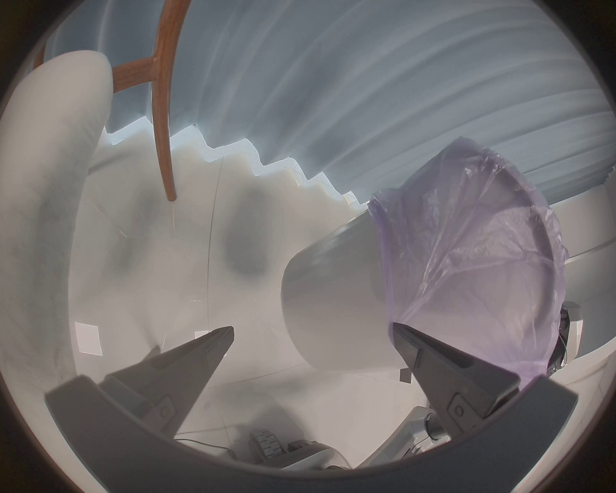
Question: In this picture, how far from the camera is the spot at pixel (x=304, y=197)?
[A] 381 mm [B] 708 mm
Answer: [B] 708 mm

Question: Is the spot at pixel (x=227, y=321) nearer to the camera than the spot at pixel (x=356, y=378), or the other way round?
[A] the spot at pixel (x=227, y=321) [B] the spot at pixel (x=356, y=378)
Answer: [A] the spot at pixel (x=227, y=321)

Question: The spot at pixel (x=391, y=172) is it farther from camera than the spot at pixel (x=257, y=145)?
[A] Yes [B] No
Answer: [A] Yes

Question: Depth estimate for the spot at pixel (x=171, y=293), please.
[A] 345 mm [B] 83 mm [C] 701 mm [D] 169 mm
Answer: [A] 345 mm

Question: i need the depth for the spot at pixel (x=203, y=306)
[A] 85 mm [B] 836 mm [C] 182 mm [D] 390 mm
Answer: [D] 390 mm

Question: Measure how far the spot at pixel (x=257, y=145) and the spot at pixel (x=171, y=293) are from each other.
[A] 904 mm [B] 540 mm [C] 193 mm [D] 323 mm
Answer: [B] 540 mm

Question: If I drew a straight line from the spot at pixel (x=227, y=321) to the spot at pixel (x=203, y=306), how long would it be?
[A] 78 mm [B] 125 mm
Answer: [A] 78 mm

